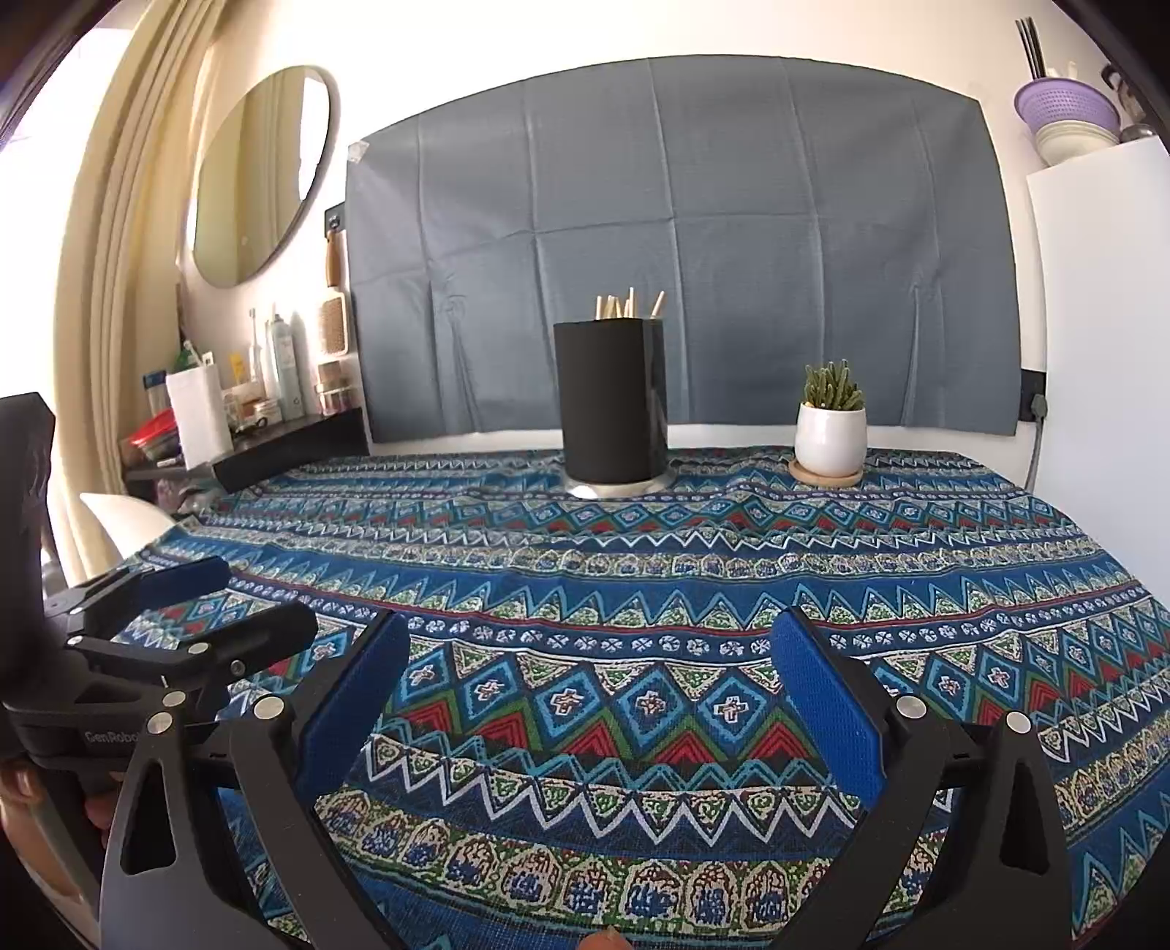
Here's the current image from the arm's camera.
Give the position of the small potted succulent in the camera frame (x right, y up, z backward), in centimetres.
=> 23.6, 6.0, -38.1
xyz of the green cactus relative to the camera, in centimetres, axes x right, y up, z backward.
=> 24.4, 9.8, -39.0
